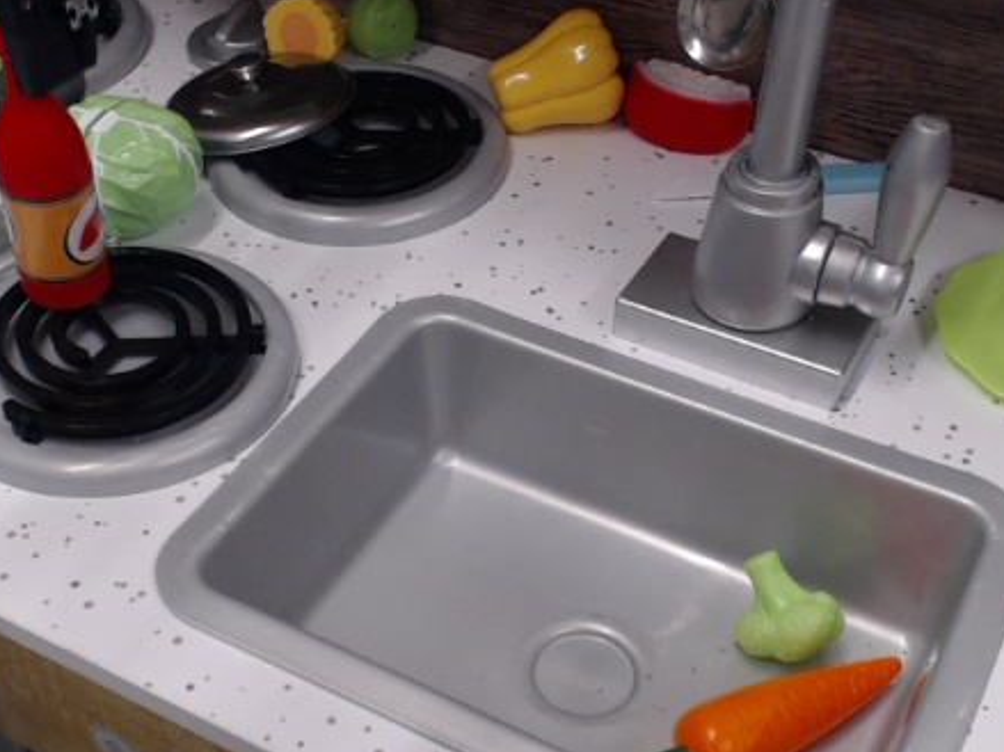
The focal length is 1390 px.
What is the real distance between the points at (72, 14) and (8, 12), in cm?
2.1
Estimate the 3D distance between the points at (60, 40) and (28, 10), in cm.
2.8
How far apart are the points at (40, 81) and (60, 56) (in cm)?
1.3
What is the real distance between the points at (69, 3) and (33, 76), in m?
0.038
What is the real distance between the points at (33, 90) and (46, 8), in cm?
3.5
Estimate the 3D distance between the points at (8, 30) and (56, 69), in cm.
2.6
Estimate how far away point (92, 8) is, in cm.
42.0
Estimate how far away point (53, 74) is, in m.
0.454
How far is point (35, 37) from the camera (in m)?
0.427
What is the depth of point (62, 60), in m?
0.453
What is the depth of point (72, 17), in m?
0.416
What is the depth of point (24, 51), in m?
0.431
